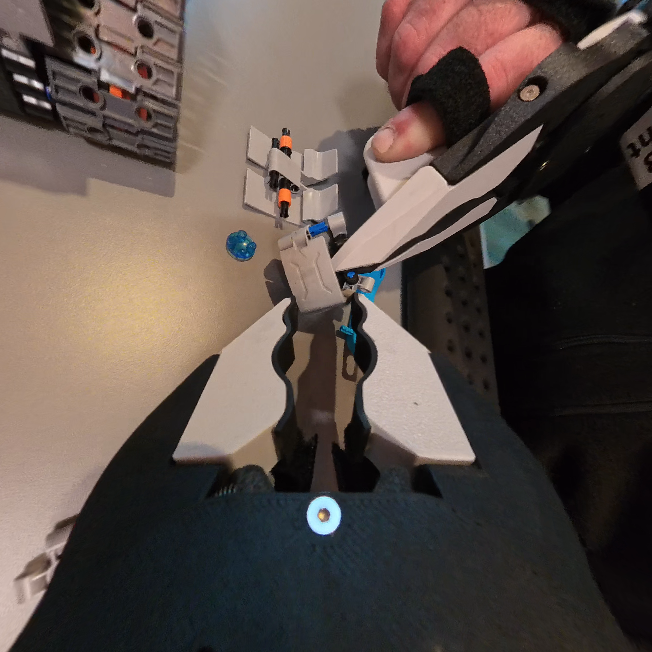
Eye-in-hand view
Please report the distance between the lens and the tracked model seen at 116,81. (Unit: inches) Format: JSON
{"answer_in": 3.9}
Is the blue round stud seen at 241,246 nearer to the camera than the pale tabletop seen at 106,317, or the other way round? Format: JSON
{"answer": "pale tabletop"}
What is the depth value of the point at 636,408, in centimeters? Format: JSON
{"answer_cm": 17.6}
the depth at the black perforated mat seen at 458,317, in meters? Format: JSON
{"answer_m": 0.216}
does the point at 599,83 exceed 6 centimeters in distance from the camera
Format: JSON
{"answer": true}
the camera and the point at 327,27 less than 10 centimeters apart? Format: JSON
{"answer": false}
